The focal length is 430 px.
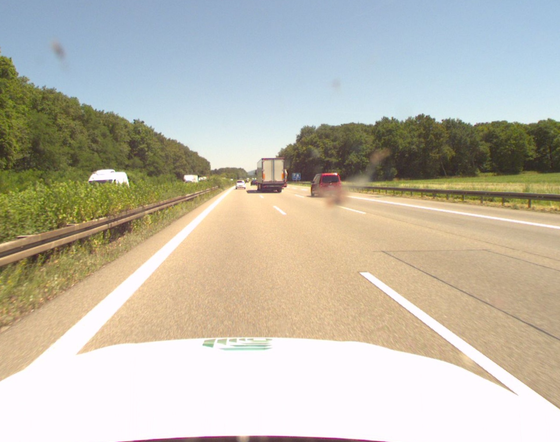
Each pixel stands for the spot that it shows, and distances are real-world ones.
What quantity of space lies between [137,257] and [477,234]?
8664 mm

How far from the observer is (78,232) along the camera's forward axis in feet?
26.2

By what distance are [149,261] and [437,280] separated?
4.90 metres

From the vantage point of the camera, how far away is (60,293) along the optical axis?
18.6 feet

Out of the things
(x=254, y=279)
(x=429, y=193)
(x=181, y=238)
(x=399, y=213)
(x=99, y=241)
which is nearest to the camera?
(x=254, y=279)

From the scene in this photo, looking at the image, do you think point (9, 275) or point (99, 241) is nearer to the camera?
point (9, 275)

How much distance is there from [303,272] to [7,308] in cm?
421

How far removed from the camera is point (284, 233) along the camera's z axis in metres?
12.2

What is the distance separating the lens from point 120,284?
6156 mm

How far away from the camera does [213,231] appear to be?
12654 millimetres

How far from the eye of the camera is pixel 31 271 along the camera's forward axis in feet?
20.5

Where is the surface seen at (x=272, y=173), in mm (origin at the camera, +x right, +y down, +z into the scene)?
(-1185, -5416, 48141)

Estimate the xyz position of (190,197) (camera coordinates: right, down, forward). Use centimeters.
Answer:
(-584, -152, 2680)

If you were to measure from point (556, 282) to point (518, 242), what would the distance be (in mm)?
4056

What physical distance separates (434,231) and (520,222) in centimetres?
398

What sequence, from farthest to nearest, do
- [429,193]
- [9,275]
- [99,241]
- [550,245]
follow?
[429,193], [550,245], [99,241], [9,275]

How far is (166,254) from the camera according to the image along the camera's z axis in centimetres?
870

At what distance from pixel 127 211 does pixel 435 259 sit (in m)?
7.73

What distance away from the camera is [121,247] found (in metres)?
9.34

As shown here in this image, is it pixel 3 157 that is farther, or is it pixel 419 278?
pixel 3 157

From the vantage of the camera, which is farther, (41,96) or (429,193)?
(41,96)

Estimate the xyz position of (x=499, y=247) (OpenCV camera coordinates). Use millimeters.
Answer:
(4510, 503, 9729)

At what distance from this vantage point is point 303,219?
1633cm
